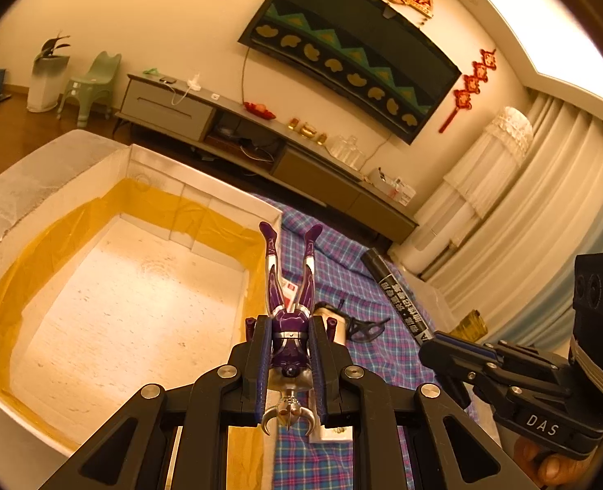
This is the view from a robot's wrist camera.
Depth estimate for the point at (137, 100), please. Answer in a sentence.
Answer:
In camera coordinates, the point at (137, 100) has a depth of 110 centimeters.
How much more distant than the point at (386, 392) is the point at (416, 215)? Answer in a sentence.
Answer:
The point at (416, 215) sits deeper in the scene than the point at (386, 392), by 189 centimeters.
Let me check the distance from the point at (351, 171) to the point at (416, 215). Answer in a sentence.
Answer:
Measured in 3D, the distance from the point at (351, 171) to the point at (416, 215) is 74 centimeters.
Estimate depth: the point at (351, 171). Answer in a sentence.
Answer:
As far as I can tell, the point at (351, 171) is 163 centimeters from the camera.
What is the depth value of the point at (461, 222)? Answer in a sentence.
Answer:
The scene depth at the point at (461, 222) is 174 centimeters.
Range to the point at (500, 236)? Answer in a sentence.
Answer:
The point at (500, 236) has a depth from the camera of 157 centimeters.
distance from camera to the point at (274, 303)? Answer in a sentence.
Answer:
From where the picture was taken, the point at (274, 303) is about 12 centimeters away.
